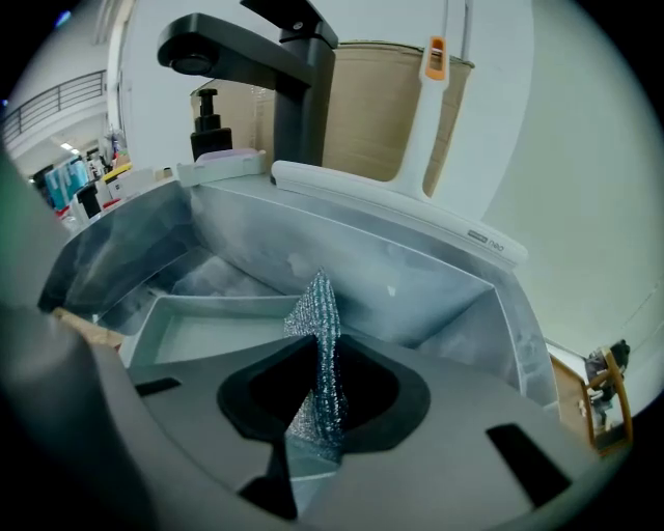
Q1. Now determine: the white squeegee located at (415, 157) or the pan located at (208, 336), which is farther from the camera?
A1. The pan.

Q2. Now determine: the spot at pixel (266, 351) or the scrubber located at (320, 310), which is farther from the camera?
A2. The scrubber located at (320, 310).

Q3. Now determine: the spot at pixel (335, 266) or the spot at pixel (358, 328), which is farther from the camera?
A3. The spot at pixel (358, 328).

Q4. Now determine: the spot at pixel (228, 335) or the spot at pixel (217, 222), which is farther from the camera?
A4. The spot at pixel (217, 222).

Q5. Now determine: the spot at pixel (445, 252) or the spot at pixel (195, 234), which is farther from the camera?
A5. The spot at pixel (195, 234).

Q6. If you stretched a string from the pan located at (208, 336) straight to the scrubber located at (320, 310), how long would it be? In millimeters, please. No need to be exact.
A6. 146 mm.

